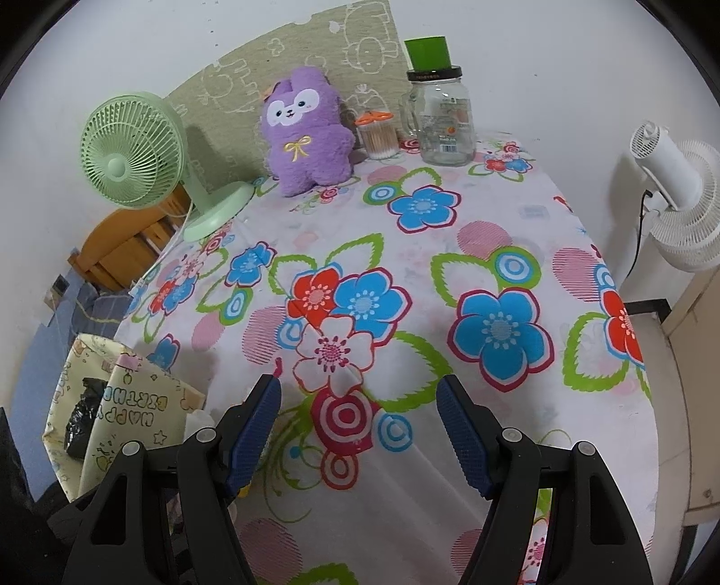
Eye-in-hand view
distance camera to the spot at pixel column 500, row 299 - 19.8 centimetres
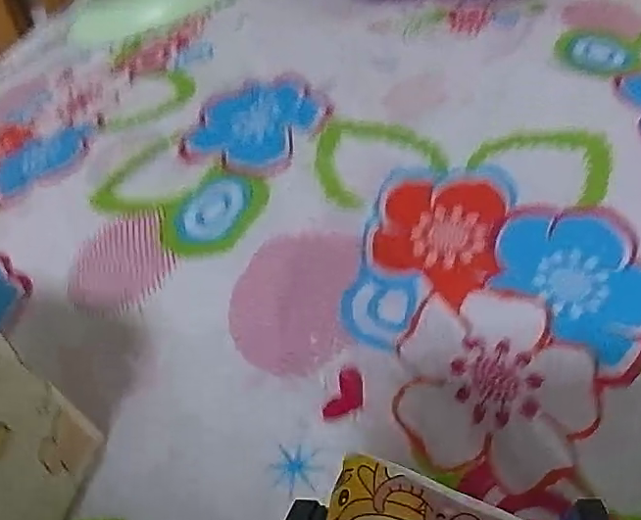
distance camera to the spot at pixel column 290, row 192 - 25.6 centimetres
